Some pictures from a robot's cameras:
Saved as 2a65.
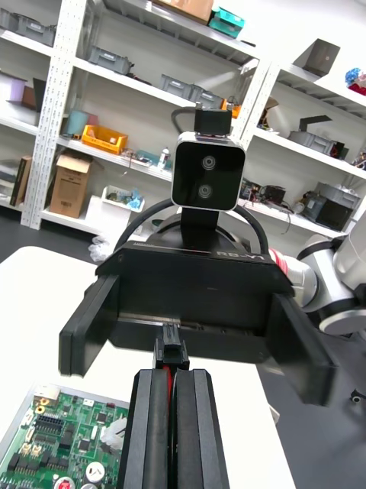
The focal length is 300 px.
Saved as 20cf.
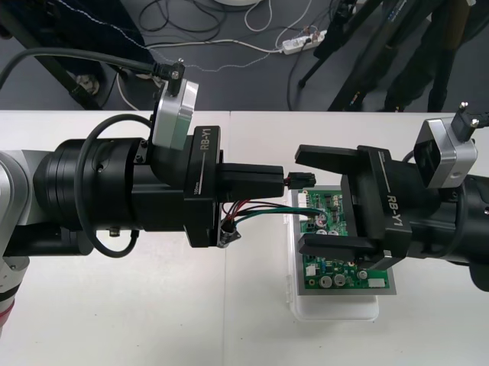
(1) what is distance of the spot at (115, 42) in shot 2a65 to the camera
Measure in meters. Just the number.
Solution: 2.32
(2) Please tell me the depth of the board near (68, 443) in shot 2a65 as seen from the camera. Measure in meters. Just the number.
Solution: 0.31
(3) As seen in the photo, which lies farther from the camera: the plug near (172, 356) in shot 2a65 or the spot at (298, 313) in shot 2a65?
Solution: spot at (298, 313) in shot 2a65
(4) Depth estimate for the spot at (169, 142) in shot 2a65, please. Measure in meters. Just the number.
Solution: 2.62
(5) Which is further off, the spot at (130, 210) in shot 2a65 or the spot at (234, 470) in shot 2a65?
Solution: spot at (130, 210) in shot 2a65
